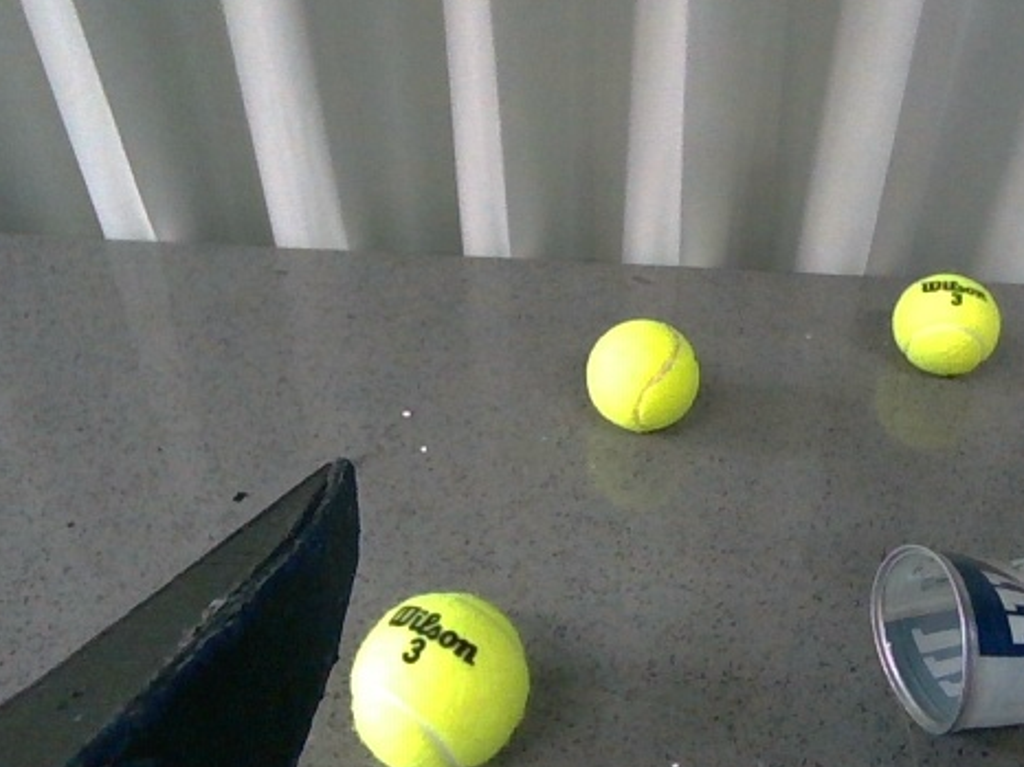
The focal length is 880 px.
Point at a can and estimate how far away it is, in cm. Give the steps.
Pixel: (985, 642)
Opposite edges: (986, 561), (1004, 723)
Size in the image = √((1004 − 986)² + (723 − 561)²) = 163 px
Real size ≈ 5.9 cm
Depth = focal length × real size ÷ size in the image = 880 × 5.9 ÷ 163 = 31.9 cm
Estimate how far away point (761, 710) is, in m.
0.376
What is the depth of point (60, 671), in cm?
6.7
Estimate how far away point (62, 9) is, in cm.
60.2
